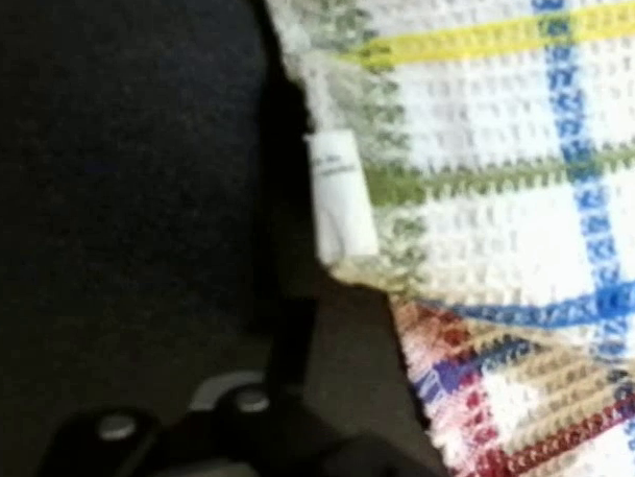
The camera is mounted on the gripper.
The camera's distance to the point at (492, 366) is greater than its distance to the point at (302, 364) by 0.045 m.
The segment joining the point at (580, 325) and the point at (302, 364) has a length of 0.064 m.
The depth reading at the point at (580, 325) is 0.157 m.
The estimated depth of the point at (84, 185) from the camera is 0.155 m.
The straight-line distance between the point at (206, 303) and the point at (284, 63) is 0.052 m.
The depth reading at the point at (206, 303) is 0.164 m.
